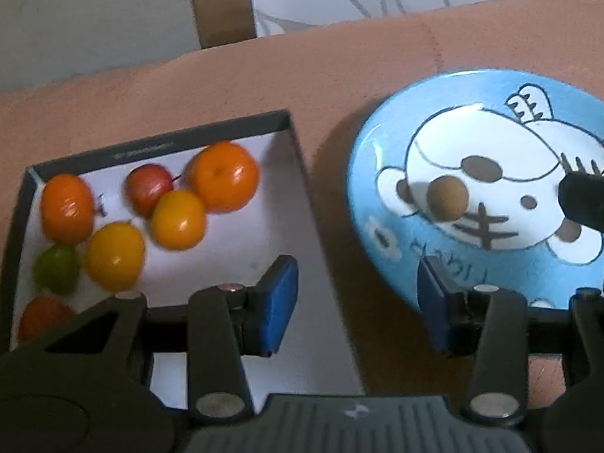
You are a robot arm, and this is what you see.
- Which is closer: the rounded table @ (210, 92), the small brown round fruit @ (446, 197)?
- the small brown round fruit
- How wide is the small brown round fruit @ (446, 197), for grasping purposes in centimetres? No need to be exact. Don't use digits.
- two centimetres
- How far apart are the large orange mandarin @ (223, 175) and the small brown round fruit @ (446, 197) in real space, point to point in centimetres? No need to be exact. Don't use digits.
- twelve centimetres
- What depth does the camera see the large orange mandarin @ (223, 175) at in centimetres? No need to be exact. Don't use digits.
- twenty-five centimetres
